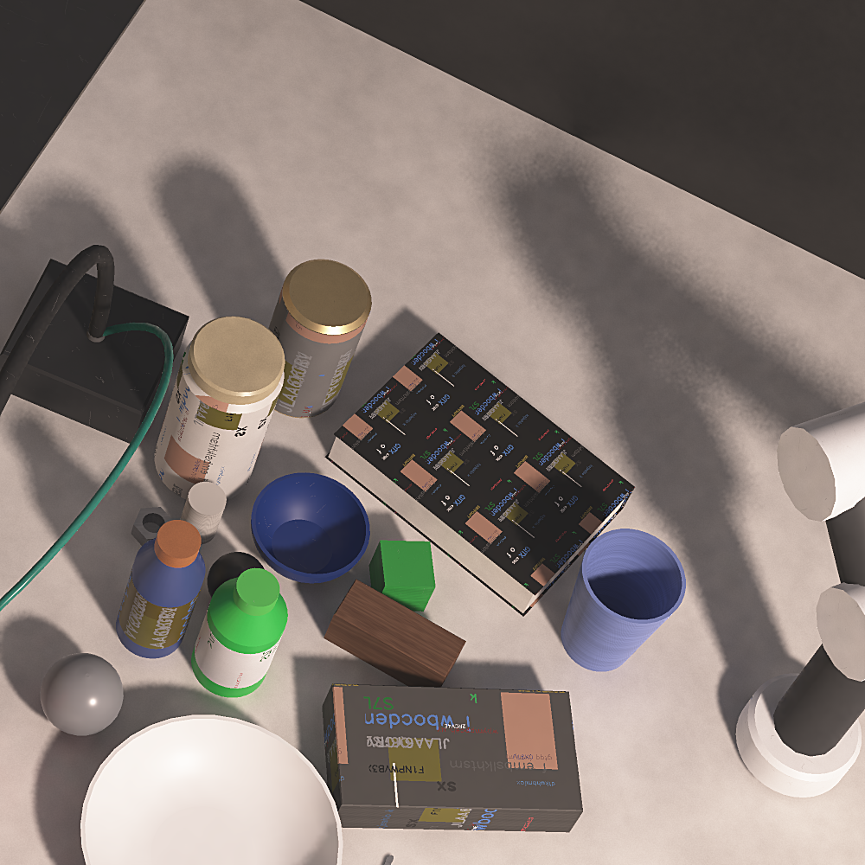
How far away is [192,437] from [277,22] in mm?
476

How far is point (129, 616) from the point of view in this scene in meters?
2.03

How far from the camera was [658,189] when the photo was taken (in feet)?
7.86

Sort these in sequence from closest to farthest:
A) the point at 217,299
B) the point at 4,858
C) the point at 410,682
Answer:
1. the point at 4,858
2. the point at 410,682
3. the point at 217,299

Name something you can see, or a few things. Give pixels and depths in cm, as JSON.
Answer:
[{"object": "nut", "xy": [146, 517], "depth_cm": 210.9}, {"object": "ball", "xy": [81, 694], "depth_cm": 197.2}]

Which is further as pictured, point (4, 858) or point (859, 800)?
point (859, 800)

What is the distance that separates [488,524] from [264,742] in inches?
9.97

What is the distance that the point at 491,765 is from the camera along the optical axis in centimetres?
203.6

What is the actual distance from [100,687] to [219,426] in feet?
0.67

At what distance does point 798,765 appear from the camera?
6.879 feet

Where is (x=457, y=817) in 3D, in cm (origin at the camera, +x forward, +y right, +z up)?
(202.6, 1.7, -26.7)

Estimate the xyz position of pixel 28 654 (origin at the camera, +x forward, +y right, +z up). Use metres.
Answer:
(2.039, -0.282, -0.155)

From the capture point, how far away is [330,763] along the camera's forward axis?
2032 mm

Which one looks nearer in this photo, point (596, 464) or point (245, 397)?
point (245, 397)

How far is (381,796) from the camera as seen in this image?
2.00m

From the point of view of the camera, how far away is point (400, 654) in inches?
81.45

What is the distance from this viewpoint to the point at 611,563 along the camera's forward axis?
2121 millimetres

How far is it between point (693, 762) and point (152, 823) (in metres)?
0.40
